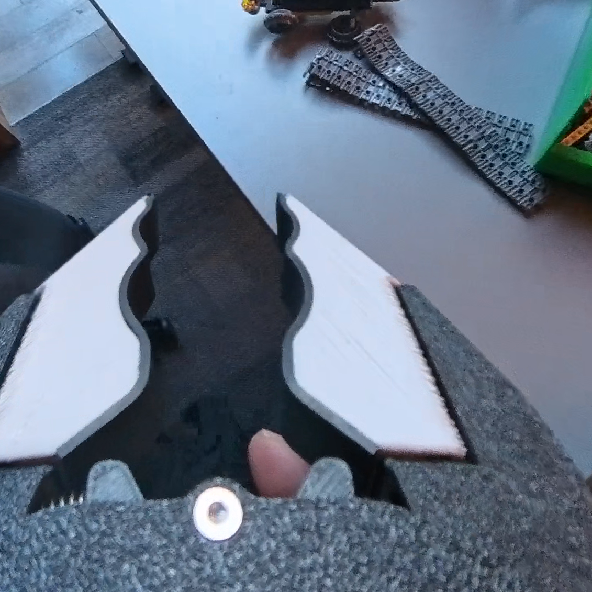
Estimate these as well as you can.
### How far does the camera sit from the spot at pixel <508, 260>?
428 mm

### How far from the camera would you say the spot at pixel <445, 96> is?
447 mm

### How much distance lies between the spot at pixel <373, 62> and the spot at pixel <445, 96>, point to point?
85 mm

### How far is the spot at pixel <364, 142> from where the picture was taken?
452 mm

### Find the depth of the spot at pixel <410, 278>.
422 mm

